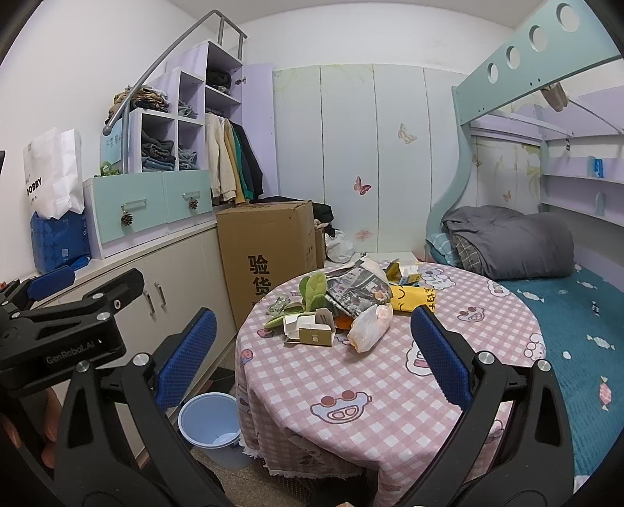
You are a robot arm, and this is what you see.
Operator: Where along the depth axis is the round pink checked table at column 351, row 382, counting from the camera?
Robot: Roughly 0.256 m from the viewpoint.
Operator: Point to a crumpled printed wrapper, then give the depth in m.
Robot: column 355, row 291, 0.377 m
Operator: what is distance of the surface at column 201, row 159 to the camera
Robot: Somewhere near 1.217 m.
Operator: Can the camera see the grey duvet right now? Yes or no?
Robot: Yes
